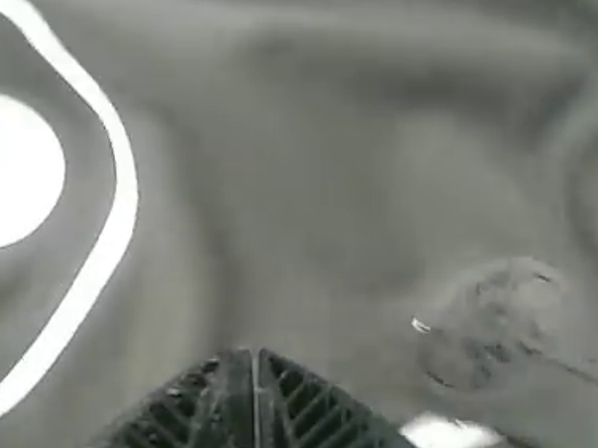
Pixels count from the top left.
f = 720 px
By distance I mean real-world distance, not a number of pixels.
Q: Now find how far the spot at pixel [163, 82] is from the spot at pixel [372, 11]. Use a full sentence.
A: The straight-line distance between the spot at pixel [372, 11] and the spot at pixel [163, 82] is 0.05 m.
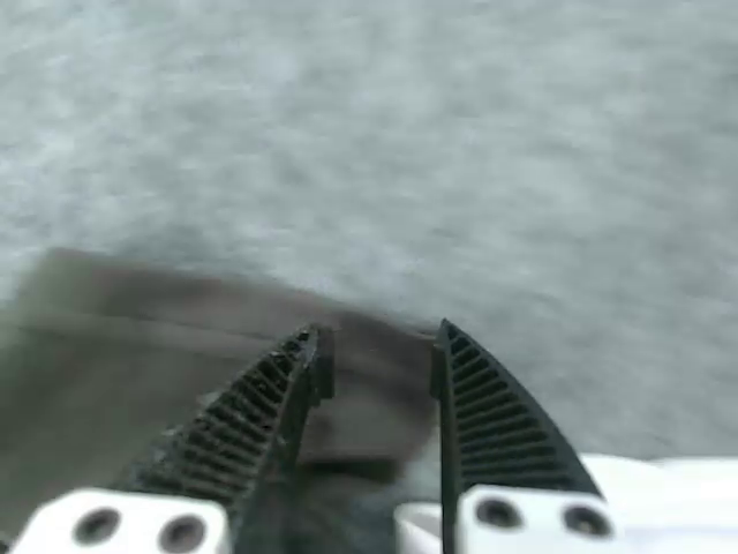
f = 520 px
Q: Now find how far the spot at pixel [604, 74] is from the spot at pixel [669, 245]. Use a full sentence.
A: The straight-line distance between the spot at pixel [669, 245] and the spot at pixel [604, 74] is 0.05 m.
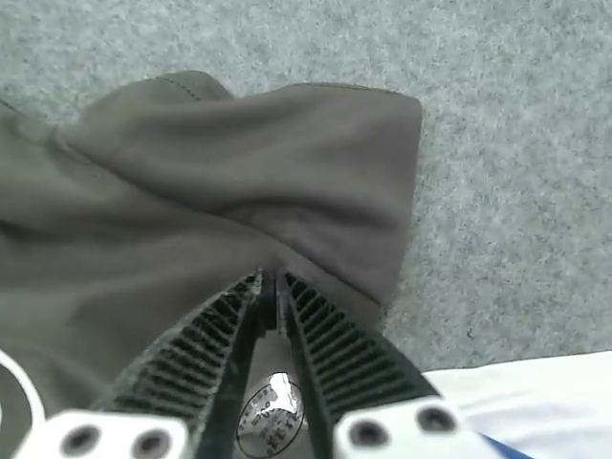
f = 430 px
Q: Now find how far the spot at pixel [531, 185] is from the spot at pixel [323, 84]. Use a full sentence.
A: The straight-line distance between the spot at pixel [323, 84] and the spot at pixel [531, 185] is 0.10 m.
